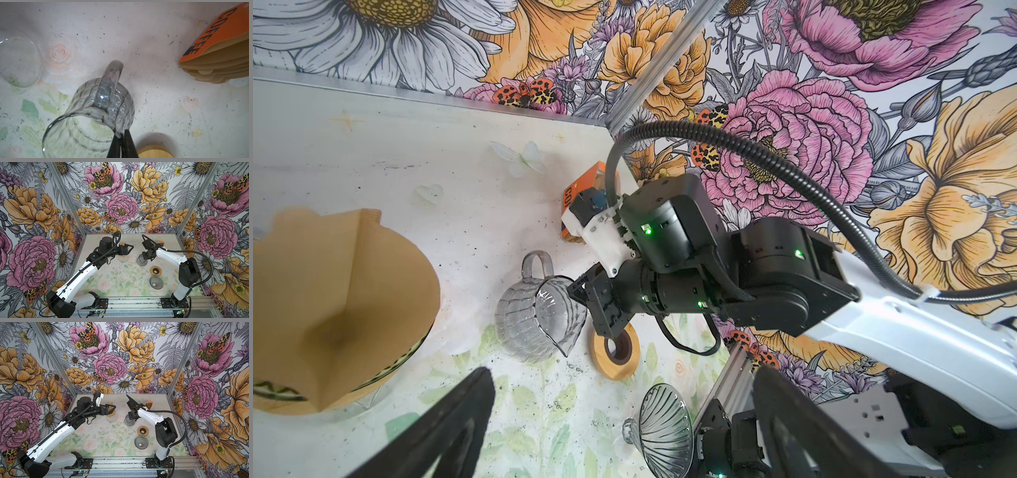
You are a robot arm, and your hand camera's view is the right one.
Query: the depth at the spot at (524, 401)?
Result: 14.2 inches
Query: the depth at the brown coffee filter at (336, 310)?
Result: 7.4 inches
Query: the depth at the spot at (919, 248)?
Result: 20.1 inches
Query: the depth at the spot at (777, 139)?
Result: 24.5 inches
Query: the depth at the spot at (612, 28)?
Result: 23.1 inches
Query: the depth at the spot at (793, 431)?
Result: 3.1 inches
